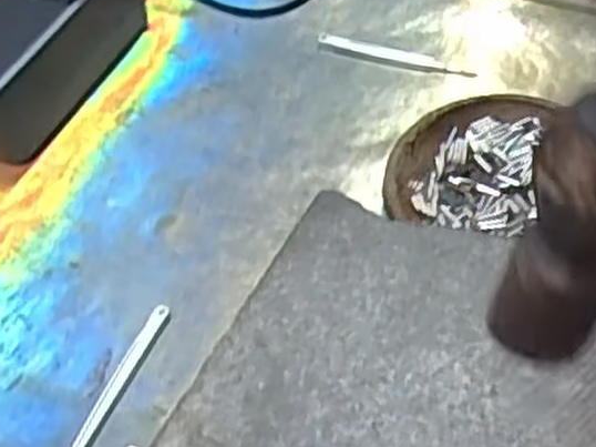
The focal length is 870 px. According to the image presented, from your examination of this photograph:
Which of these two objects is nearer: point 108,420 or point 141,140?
point 108,420

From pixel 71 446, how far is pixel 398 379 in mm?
140

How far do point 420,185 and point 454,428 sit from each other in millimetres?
148

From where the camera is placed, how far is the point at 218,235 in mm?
418

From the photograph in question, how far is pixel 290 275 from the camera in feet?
1.088

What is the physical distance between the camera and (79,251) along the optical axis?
1.379ft

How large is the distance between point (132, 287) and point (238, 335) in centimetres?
10.3

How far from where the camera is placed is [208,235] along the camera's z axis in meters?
0.418

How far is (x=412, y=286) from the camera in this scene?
1.061ft

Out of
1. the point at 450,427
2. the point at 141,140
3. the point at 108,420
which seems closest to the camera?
the point at 450,427

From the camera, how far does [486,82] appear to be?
45.5 centimetres

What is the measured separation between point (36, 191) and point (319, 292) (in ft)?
0.624

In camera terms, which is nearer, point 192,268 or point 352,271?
point 352,271

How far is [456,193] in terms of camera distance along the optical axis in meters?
0.410

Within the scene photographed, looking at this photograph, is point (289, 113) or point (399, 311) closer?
point (399, 311)

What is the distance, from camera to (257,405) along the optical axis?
30.0 centimetres

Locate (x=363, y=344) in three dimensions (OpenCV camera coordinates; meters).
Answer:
(0.023, 0.043, 0.311)

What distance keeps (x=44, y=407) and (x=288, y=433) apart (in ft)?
0.418

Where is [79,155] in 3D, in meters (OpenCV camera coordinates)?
(-0.113, -0.035, 0.457)

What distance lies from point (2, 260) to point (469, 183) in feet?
0.733

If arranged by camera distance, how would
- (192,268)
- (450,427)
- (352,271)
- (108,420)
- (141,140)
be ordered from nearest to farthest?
(450,427), (352,271), (108,420), (192,268), (141,140)

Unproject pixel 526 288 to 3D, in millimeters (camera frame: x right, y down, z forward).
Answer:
(39, 11, 147)

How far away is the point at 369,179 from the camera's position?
430 millimetres
